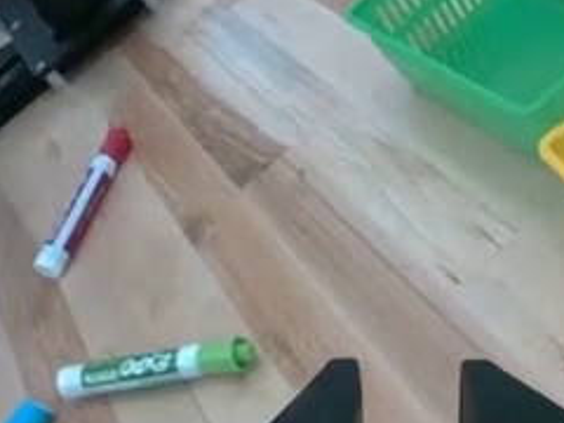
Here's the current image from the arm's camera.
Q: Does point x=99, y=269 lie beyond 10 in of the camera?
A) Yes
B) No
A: A
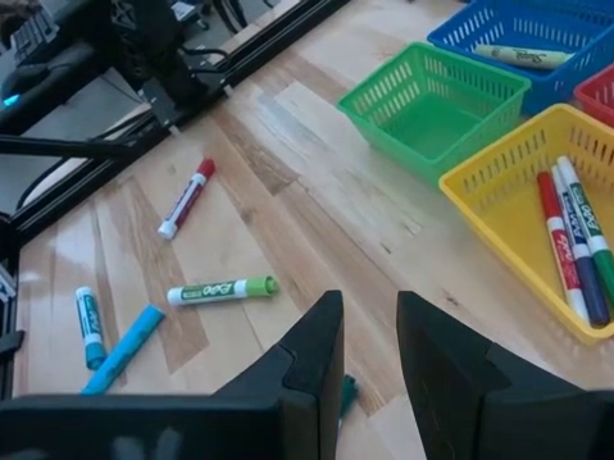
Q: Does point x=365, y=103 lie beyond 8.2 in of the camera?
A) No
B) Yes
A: B
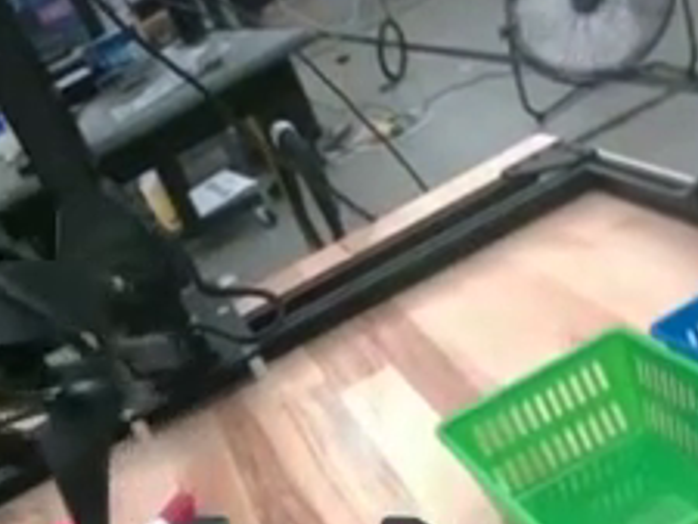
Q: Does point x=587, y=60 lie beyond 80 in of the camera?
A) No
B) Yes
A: B
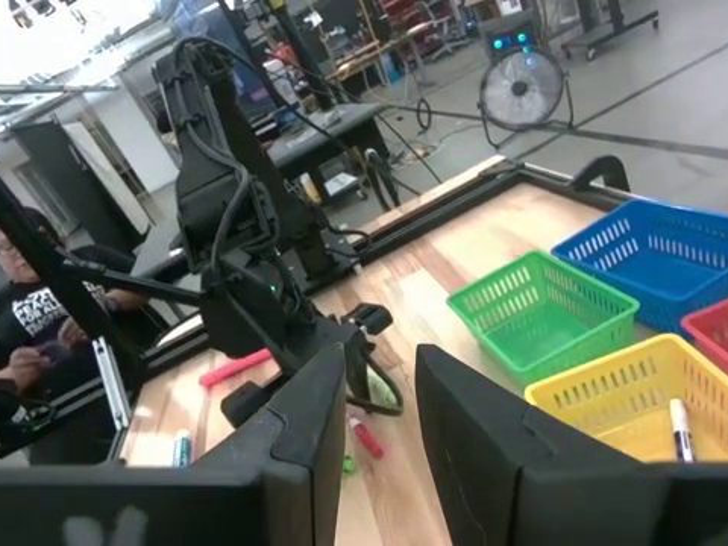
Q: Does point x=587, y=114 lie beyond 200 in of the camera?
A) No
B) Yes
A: A
